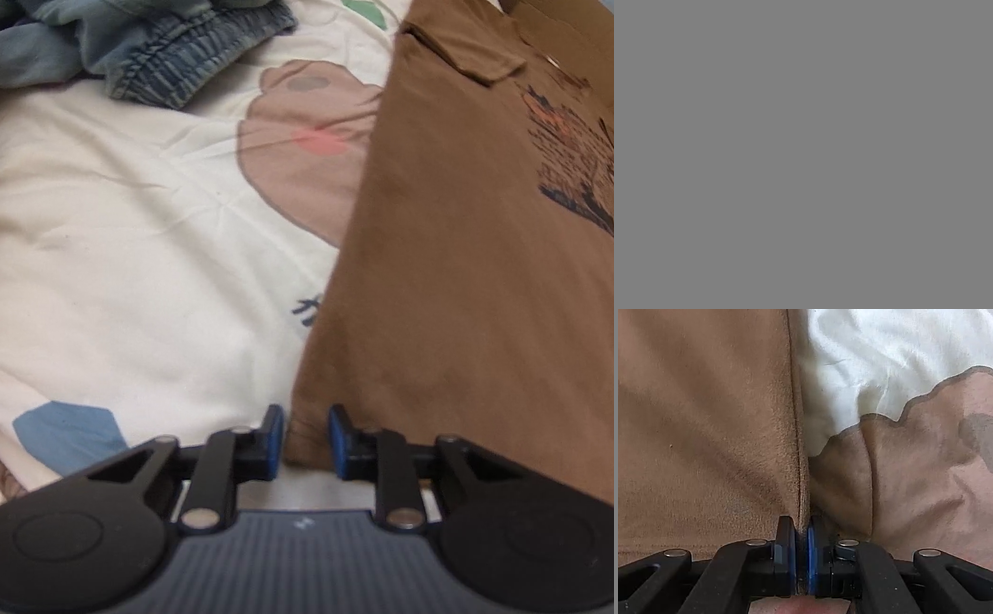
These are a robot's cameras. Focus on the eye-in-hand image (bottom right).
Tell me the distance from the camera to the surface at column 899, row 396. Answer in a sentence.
The depth is 18.0 centimetres.
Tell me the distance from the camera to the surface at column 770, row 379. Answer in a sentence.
The depth is 20.0 centimetres.
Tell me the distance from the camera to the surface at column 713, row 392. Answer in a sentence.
The depth is 21.2 centimetres.
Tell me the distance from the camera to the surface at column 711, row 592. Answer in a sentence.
The depth is 7.1 centimetres.
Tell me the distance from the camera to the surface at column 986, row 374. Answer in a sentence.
The depth is 16.4 centimetres.
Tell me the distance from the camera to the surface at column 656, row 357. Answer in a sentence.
The depth is 22.8 centimetres.
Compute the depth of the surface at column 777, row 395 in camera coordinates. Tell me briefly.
19.8 centimetres.
